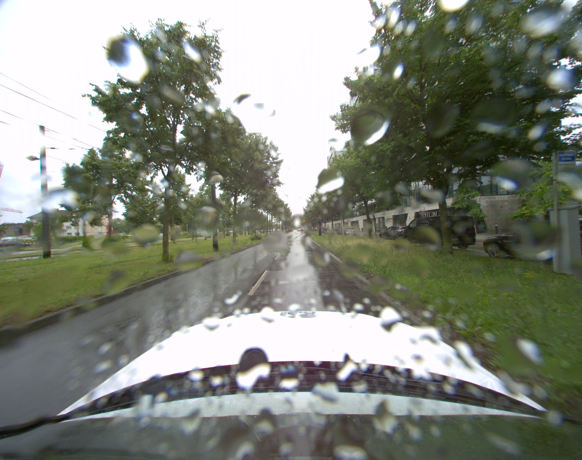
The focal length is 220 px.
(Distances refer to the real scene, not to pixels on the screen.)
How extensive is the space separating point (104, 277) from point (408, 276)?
30.0 feet

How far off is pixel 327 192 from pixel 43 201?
2624 centimetres

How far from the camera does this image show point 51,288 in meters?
5.90

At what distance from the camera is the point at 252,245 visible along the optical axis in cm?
2005

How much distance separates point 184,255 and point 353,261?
10.4 m

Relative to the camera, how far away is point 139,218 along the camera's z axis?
38.9m

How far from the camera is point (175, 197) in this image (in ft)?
100

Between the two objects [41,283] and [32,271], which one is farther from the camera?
[32,271]

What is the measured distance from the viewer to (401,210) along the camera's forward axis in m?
40.4

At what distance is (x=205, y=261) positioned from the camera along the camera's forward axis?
9.96m

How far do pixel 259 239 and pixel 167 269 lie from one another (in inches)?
834

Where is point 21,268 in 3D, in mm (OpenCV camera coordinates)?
(-12728, 1847, 10138)

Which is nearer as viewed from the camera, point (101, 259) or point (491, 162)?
point (491, 162)

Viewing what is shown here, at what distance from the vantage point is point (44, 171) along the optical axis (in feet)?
47.4

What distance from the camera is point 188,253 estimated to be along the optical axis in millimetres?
14138

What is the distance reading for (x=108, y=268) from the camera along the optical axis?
9.23m

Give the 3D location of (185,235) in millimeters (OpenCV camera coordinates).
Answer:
(-37490, 2433, 74490)

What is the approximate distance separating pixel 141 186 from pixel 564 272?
27693 millimetres

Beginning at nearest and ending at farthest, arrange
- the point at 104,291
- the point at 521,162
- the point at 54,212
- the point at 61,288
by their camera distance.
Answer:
1. the point at 104,291
2. the point at 61,288
3. the point at 521,162
4. the point at 54,212

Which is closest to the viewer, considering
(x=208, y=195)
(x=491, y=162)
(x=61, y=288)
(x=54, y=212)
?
(x=61, y=288)

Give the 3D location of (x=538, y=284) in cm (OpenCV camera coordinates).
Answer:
(525, 118, 469)

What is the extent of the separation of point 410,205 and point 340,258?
1292 inches

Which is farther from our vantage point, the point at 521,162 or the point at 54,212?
the point at 54,212
